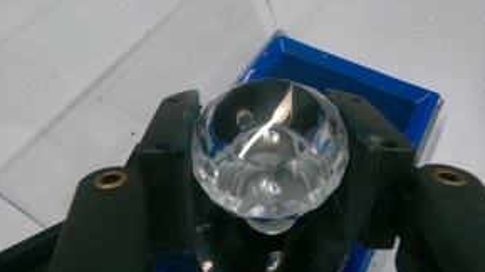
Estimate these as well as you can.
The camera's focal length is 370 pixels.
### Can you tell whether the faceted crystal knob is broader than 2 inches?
no

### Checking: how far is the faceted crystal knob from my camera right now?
3.2 inches

